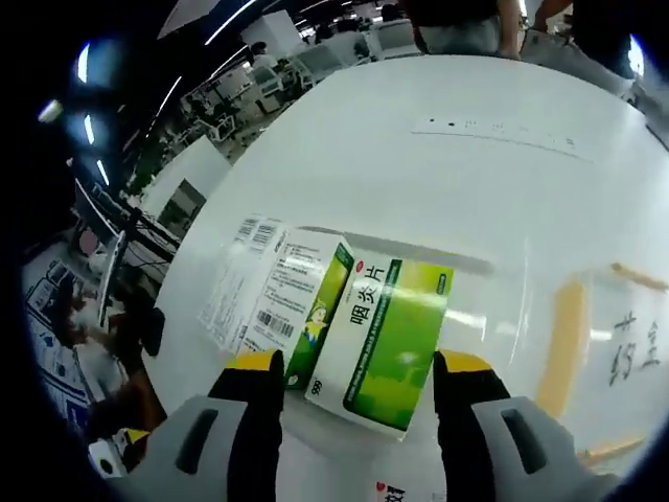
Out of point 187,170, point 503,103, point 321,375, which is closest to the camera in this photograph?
point 321,375

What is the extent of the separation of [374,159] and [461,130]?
14.1 centimetres

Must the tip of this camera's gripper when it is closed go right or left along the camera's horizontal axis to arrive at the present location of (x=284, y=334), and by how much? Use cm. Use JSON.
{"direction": "left", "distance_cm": 5.7}

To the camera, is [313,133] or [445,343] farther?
[313,133]

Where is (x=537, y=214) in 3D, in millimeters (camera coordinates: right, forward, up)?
(188, 165, 39)

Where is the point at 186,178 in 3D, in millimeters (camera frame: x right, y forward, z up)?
(-1305, 1283, 586)

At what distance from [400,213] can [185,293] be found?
37.0 cm

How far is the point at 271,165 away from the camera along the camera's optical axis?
389mm

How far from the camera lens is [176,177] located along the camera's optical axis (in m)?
1.259

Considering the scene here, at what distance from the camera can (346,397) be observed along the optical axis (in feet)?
0.417

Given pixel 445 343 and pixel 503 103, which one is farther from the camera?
pixel 503 103

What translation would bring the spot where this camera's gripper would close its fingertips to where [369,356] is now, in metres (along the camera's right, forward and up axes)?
(-0.001, 0.007, -0.013)

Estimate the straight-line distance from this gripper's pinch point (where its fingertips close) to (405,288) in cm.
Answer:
4.5

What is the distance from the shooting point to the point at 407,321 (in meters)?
0.137

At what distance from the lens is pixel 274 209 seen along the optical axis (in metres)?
0.306

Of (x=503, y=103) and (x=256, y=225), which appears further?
(x=503, y=103)

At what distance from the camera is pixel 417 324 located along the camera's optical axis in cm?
13.4

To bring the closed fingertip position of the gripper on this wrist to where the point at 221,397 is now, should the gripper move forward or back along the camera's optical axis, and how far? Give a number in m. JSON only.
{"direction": "back", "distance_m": 0.071}

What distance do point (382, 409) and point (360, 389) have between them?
20 millimetres

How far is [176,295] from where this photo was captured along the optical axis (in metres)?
0.312

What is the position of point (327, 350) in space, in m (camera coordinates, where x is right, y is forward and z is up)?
(-0.018, 0.145, -0.069)

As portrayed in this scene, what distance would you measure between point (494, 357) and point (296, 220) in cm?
26.3

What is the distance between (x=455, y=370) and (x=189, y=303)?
37.6 cm

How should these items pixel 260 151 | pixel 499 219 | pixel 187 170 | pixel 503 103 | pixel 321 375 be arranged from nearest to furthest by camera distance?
pixel 321 375, pixel 499 219, pixel 503 103, pixel 260 151, pixel 187 170

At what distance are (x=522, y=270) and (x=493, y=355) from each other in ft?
0.252

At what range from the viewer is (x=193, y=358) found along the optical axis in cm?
22.7

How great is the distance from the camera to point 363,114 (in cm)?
37.2
